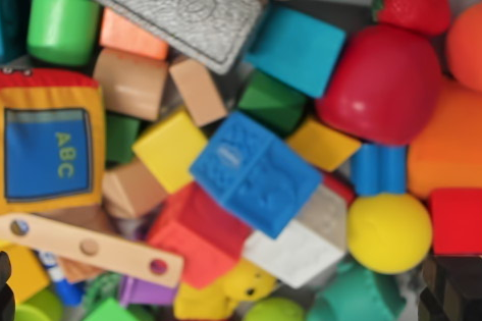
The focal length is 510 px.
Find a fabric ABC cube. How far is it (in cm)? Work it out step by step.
Location: (23, 141)
Endpoints: (19, 71), (19, 211)
Span in pixels = 211 - 71 = 140 px
Real span: about 7.8 cm
Depth = focal length * real span / span in pixels = 510 * 7.8 / 140 = 28.4 cm
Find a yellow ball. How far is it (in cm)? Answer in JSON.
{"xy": [389, 232], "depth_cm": 36.0}
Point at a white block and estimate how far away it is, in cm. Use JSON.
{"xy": [298, 248], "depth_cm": 35.7}
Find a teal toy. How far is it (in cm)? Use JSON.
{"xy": [360, 299], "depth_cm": 38.4}
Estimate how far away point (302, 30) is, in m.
0.329
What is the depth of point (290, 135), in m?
0.361
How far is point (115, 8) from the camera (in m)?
0.312
